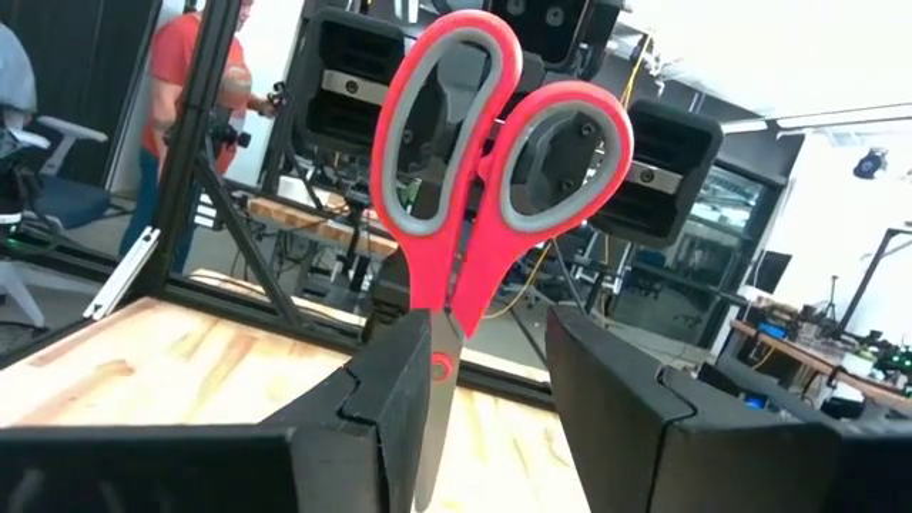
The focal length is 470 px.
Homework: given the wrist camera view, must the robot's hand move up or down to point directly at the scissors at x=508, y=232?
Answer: up
